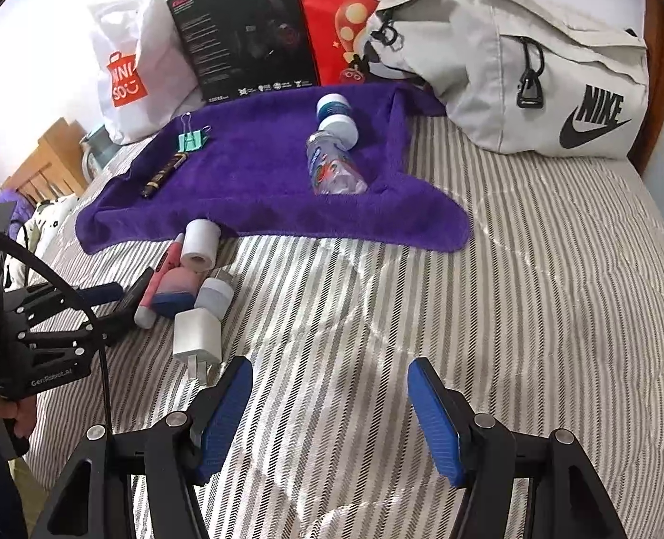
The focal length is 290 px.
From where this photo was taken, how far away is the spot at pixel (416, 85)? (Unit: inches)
10.4 inches

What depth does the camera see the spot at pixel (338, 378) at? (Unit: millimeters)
154 millimeters

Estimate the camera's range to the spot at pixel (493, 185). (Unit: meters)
0.220 meters

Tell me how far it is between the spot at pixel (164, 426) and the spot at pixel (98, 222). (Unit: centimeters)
30.2 centimeters

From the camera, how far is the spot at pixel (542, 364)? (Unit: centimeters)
13.4 centimeters

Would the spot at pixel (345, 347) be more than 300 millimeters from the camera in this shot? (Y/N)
N

